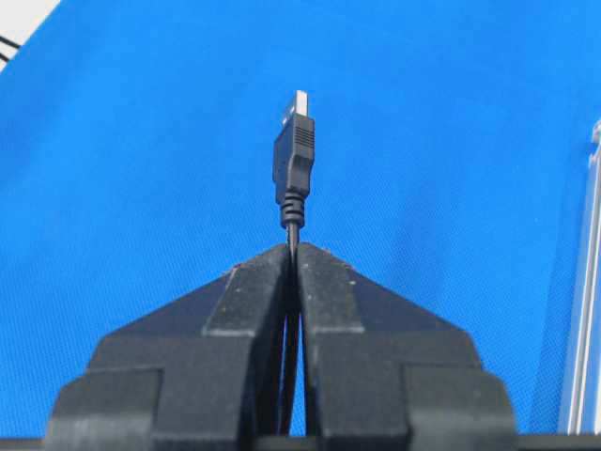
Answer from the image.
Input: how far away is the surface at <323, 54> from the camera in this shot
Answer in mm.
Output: Around 322 mm.
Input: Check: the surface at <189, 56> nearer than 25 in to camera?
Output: Yes.
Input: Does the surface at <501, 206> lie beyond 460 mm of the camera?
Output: No.
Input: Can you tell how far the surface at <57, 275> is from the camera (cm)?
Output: Around 25.0 cm.
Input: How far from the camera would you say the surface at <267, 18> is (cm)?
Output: Around 33.4 cm.
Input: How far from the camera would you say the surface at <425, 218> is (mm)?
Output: Around 268 mm.
